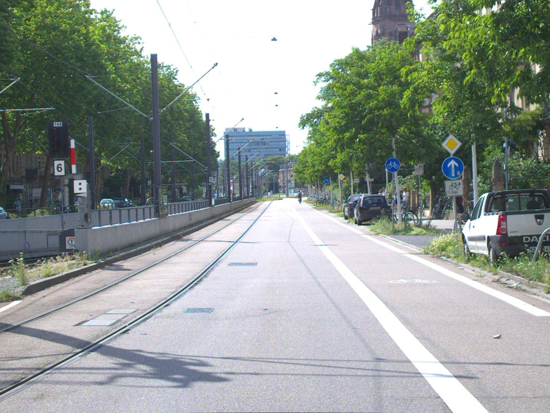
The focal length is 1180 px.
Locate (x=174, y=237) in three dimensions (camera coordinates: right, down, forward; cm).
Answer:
(-352, 107, 4113)

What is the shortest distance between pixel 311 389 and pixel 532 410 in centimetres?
177

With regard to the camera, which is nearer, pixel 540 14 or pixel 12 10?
pixel 540 14

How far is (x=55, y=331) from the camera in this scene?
1324cm

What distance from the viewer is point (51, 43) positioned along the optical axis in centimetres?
7895

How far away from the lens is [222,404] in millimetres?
8639

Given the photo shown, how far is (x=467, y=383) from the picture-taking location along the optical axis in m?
9.49

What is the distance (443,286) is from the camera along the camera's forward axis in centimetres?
1981

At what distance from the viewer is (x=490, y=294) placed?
18054mm

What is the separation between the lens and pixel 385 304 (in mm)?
16236

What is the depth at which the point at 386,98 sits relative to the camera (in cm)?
4787

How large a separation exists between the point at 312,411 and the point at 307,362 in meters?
2.39

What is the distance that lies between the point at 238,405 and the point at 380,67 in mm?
41010

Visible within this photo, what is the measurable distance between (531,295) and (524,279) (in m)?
2.45

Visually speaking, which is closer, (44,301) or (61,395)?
(61,395)

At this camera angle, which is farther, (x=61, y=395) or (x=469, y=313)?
(x=469, y=313)

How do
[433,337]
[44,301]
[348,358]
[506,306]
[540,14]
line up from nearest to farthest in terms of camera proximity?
[348,358], [433,337], [506,306], [44,301], [540,14]

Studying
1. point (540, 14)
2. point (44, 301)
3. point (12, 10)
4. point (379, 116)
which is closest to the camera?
point (44, 301)

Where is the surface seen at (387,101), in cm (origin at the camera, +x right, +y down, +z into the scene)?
(449, -415, 4696)

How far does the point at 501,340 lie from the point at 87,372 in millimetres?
4539

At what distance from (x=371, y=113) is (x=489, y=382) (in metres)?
39.1

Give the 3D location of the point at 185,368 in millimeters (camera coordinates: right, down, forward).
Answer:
(-800, 1431, 10491)

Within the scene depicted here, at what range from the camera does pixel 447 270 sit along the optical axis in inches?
934
